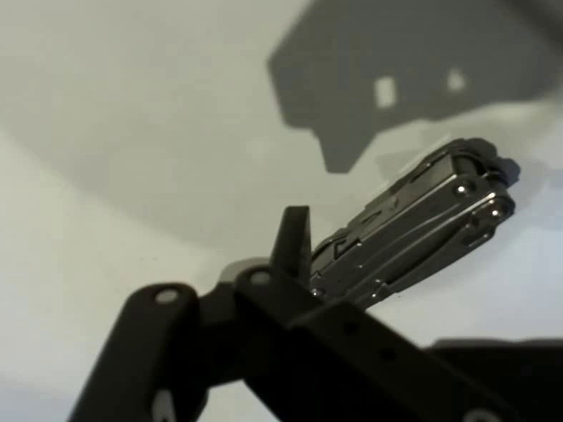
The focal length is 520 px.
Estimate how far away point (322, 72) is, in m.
0.157
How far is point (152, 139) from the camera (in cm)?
17.7
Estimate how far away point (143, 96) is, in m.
0.164
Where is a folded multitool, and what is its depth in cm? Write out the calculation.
Pixel: (414, 236)
Endpoints: (384, 191), (445, 266)
Span in the image = √((445 − 384)² + (266 − 191)²) = 97 px
True span ≈ 3.4 cm
Distance from the camera = focal length × true span ÷ span in the image = 520 × 3.4 ÷ 97 = 18.2 cm
